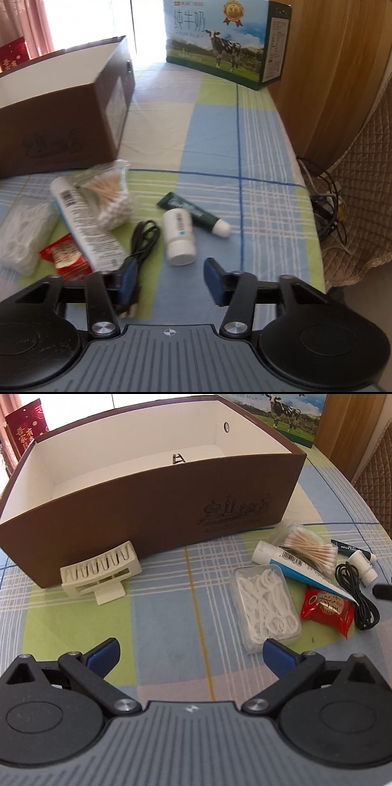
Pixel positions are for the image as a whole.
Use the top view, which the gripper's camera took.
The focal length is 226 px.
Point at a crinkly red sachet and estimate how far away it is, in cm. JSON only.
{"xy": [65, 256], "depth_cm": 17.6}
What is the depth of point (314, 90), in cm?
51.0
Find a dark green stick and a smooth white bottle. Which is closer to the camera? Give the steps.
Dark green stick: pixel (194, 214), depth ≈ 22.0 cm
Smooth white bottle: pixel (179, 238), depth ≈ 19.1 cm
Comparison: 19.1 < 22.0
Closer to the camera: smooth white bottle
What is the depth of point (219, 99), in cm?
36.9
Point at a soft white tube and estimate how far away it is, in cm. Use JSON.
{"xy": [86, 220], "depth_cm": 20.9}
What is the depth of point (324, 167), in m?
0.706
